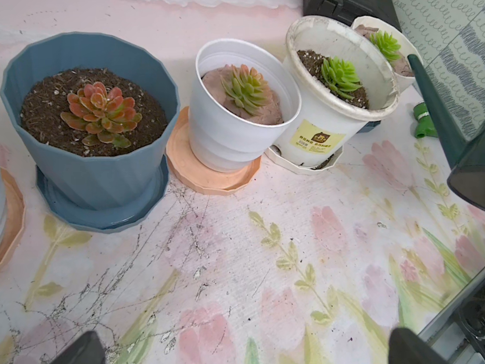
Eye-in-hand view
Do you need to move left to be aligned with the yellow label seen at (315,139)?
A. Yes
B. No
B
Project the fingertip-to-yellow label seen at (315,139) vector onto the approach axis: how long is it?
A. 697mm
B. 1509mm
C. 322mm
C
